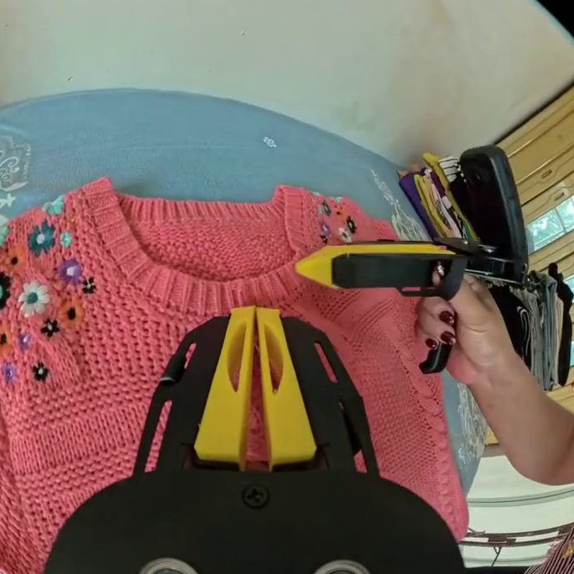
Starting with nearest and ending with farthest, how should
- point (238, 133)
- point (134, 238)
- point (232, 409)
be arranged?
point (232, 409)
point (134, 238)
point (238, 133)

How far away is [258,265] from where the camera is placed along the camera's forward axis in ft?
0.737

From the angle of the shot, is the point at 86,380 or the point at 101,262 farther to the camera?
the point at 101,262

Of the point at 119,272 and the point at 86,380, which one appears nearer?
the point at 86,380

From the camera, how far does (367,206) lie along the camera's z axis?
470mm

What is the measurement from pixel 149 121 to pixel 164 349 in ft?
0.963

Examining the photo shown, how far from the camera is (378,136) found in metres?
0.688

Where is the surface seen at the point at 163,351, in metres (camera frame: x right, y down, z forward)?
(-0.085, 0.043, 0.143)

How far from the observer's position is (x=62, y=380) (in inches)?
3.73

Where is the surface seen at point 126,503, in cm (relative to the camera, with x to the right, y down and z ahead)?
(-3.7, 5.0, 3.1)

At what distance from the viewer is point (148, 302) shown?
0.149m

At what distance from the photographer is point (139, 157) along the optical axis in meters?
0.206

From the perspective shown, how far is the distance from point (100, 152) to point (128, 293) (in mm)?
178

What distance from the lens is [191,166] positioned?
0.790 ft

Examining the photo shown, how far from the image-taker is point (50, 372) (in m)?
0.091

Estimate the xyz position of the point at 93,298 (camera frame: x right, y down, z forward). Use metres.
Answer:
(-0.133, 0.004, 0.129)

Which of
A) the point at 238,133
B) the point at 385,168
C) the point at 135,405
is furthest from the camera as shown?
the point at 385,168

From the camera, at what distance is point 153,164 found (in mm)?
213

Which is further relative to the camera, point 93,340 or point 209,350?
point 93,340

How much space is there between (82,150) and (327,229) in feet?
1.007

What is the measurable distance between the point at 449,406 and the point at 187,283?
1.718 feet

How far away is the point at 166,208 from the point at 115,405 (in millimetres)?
168

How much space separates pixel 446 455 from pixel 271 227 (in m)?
0.438
